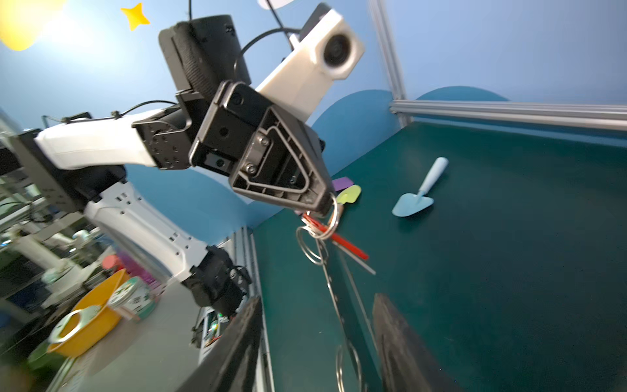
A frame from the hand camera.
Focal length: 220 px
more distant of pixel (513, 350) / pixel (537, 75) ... Pixel (537, 75)
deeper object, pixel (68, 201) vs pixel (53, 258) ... Pixel (53, 258)
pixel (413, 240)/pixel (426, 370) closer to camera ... Pixel (426, 370)
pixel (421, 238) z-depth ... 433 mm
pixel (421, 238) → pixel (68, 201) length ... 586 mm
